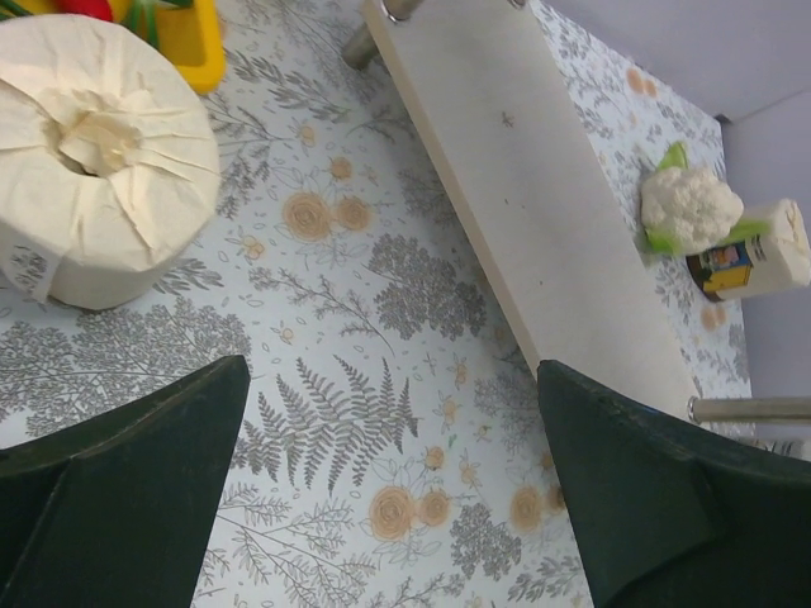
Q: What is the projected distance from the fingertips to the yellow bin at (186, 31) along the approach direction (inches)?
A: 9.8 in ahead.
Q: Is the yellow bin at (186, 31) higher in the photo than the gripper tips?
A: Yes.
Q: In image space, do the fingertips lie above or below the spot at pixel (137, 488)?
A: In the image, the fingertips are above the spot at pixel (137, 488).
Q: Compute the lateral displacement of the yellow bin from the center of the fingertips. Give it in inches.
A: My estimate is 5.2 in to the left.
